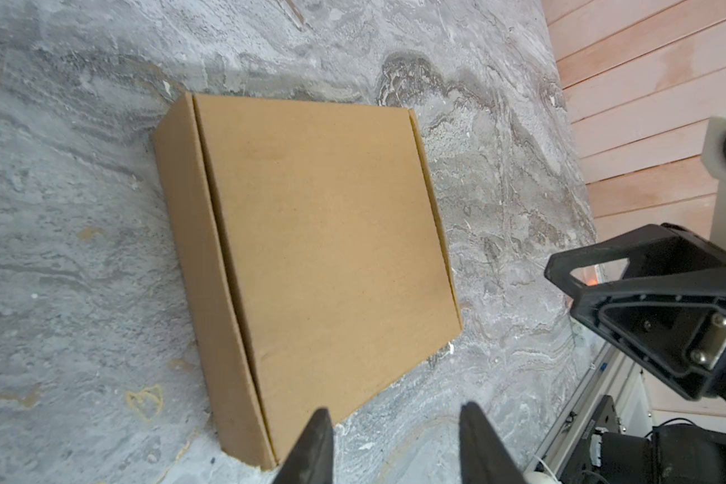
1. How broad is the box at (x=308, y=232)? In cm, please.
15.0
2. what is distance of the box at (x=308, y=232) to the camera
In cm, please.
17.7
